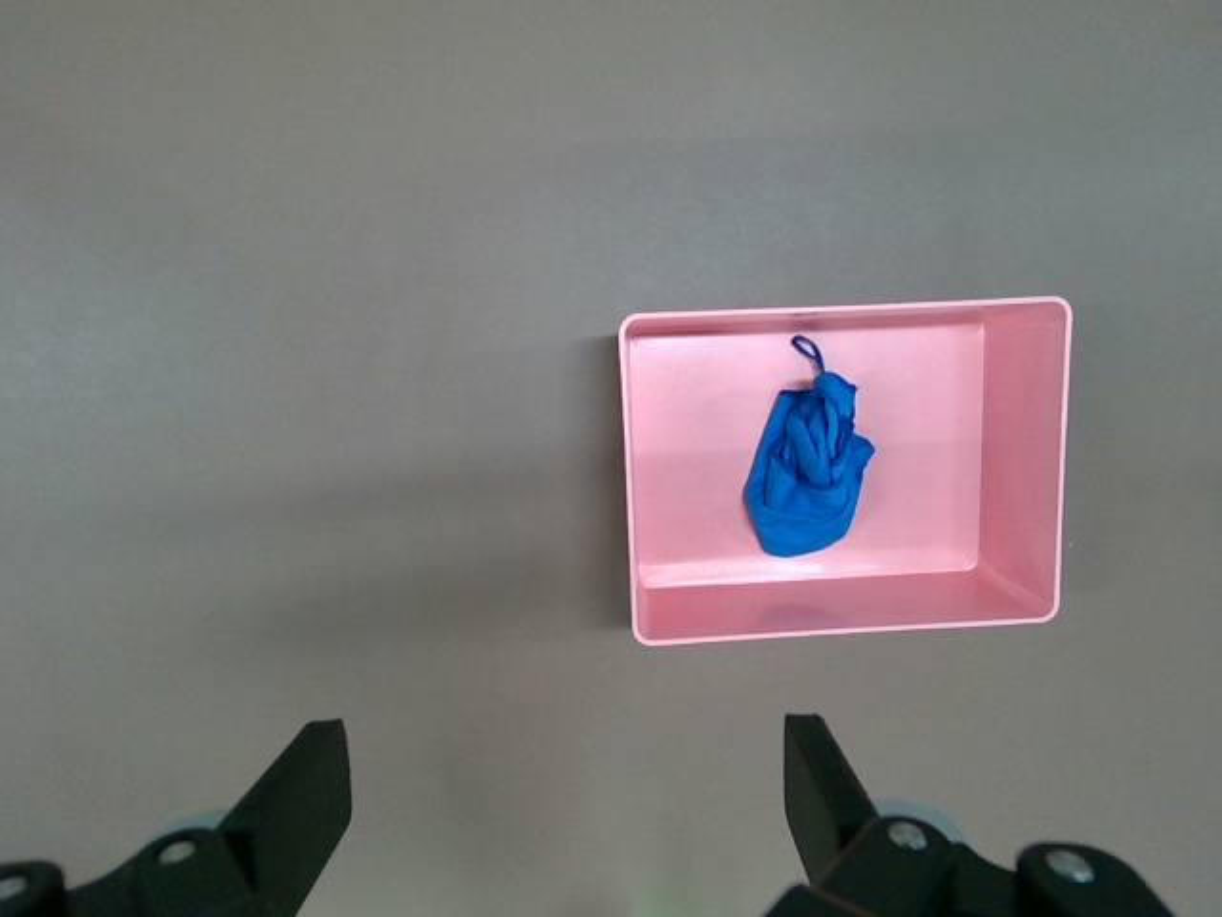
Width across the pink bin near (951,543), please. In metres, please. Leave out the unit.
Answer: 0.328
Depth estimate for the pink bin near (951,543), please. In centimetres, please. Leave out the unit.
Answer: 63.5
